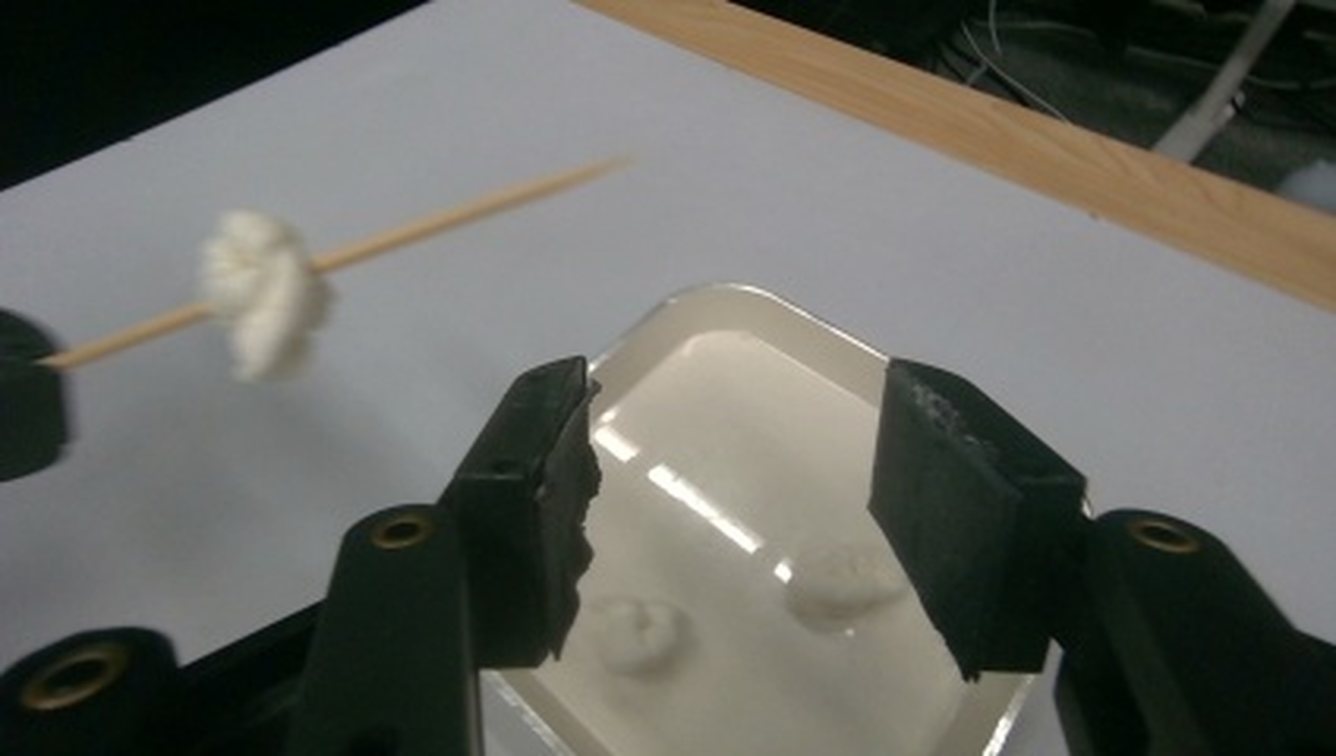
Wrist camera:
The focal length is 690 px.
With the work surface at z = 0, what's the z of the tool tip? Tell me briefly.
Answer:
The tool tip's height over the work surface is 10.3 centimetres.
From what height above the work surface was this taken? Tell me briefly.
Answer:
The lens's height over the work surface is 19.6 centimetres.
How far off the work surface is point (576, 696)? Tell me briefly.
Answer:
Measured up from the work surface, point (576, 696) is at 0.0 centimetres.
